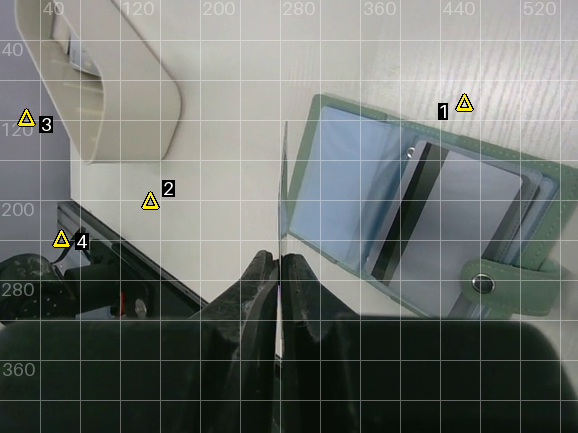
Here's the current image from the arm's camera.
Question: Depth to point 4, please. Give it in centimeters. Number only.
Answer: 69.9

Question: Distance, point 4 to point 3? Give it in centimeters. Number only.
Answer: 23.4

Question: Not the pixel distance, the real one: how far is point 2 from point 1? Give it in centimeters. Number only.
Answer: 35.9

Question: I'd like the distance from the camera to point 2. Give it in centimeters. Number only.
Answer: 43.0

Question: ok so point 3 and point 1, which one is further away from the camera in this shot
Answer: point 3

